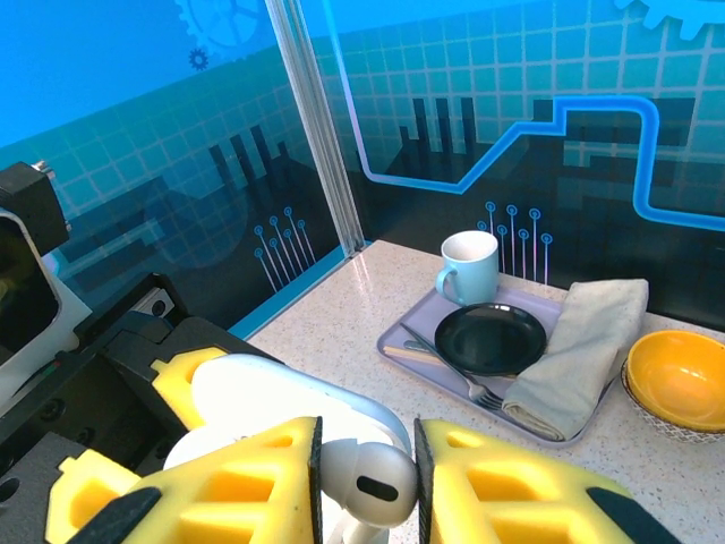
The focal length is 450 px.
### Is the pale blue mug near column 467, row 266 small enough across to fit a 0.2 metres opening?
yes

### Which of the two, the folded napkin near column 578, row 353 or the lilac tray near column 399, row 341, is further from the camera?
The lilac tray.

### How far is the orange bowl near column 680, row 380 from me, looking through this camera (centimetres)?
The orange bowl near column 680, row 380 sits about 47.2 centimetres away.

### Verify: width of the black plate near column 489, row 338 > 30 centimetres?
no

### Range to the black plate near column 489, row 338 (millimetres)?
That's 625 millimetres.

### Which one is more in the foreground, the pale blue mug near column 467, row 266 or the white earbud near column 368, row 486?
Pretty sure it's the white earbud.

